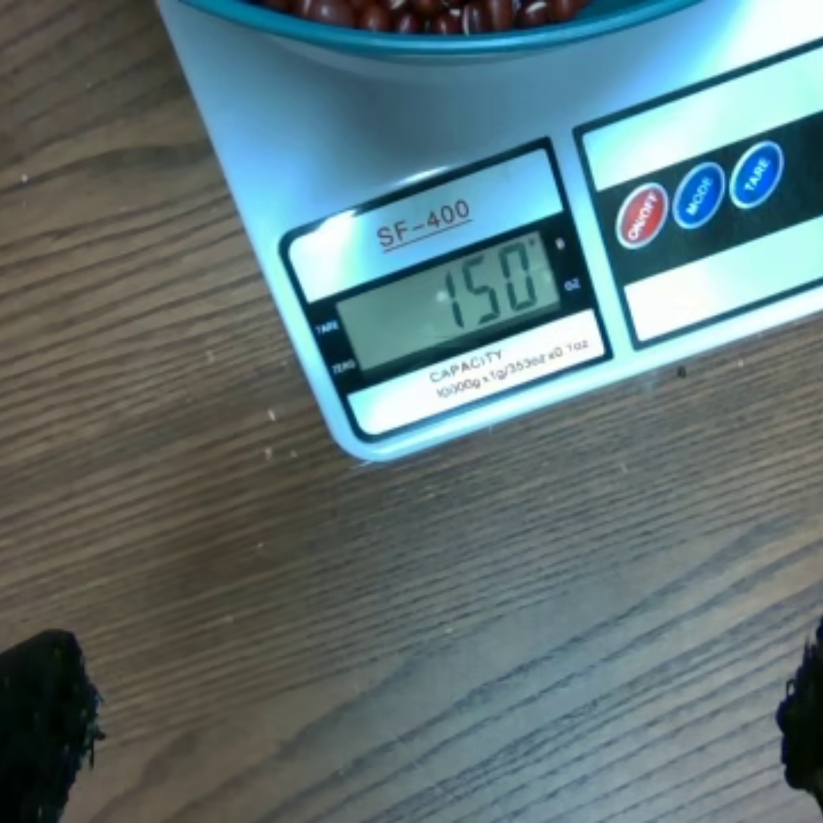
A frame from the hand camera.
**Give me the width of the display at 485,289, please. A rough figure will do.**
About 2 cm

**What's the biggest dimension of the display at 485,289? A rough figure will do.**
About 5 cm

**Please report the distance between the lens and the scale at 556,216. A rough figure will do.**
About 18 cm

